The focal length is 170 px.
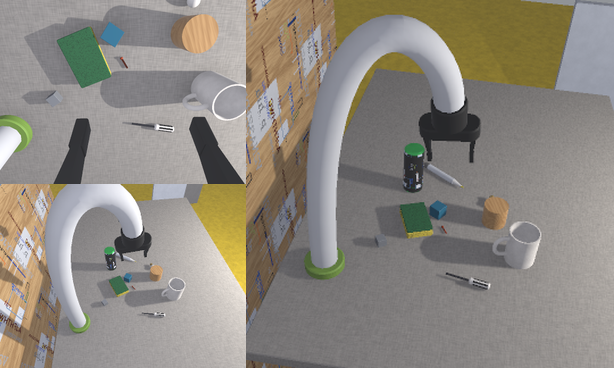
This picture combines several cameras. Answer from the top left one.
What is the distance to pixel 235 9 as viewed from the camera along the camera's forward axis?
31.9cm

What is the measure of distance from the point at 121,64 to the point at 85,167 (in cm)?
28.8

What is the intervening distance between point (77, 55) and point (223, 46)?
294 mm

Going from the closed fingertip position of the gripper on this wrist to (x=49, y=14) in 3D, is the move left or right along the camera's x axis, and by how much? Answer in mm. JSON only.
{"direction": "left", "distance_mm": 147}

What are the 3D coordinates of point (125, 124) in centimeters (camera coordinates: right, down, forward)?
(0.7, 7.8, 40.0)

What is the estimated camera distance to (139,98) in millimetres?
377

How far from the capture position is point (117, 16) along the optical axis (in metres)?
0.31

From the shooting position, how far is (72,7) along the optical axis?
300 millimetres

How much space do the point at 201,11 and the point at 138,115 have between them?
249 mm

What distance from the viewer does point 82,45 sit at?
0.30m

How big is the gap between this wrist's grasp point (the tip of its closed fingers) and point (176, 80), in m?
0.26

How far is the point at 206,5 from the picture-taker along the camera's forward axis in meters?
0.31

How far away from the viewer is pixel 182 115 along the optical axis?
0.40m

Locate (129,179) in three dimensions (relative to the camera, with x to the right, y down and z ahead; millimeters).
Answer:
(19, 246, 470)

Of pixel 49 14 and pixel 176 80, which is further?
pixel 176 80

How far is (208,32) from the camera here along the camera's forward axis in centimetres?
27.6

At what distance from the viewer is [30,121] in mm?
381

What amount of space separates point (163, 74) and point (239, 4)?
191 millimetres

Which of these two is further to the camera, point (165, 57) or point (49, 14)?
point (165, 57)

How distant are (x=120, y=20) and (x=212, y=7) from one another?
0.17 metres

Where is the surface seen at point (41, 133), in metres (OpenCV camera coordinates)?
(-0.190, 0.098, 0.394)

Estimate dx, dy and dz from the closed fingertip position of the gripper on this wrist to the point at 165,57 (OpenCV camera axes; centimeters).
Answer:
(7.3, -9.6, 20.9)

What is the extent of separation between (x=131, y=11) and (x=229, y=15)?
19.0cm
